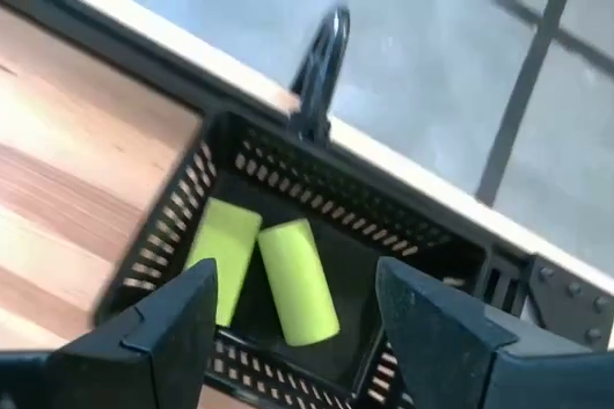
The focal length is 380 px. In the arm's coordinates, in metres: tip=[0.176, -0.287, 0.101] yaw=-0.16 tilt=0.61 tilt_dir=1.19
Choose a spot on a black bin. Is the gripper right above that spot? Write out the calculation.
Black bin: at (236, 139)
Going straight down, the gripper lands at: (255, 284)
Error right in the picture ≈ -0.015 m
Error up in the picture ≈ 0.067 m
Picture right, in the arm's axes = (cos(yaw), sin(yaw)) = (cos(-0.16), sin(-0.16)) = (0.987, -0.159)
Picture up, in the arm's axes = (-sin(yaw), cos(yaw)) = (0.159, 0.987)
Move = error right · picture right + error up · picture up = -0.015 · (0.987, -0.159) + 0.067 · (0.159, 0.987) = (-0.004, 0.069) m
New position = tip + move = (0.176, -0.287) + (-0.004, 0.069) = (0.172, -0.218) m
Distance to move = √((-0.004)² + 0.069²) = 0.069 m
Lined up (within 0.02 m)? 0.069 ≥ 0.02, so no
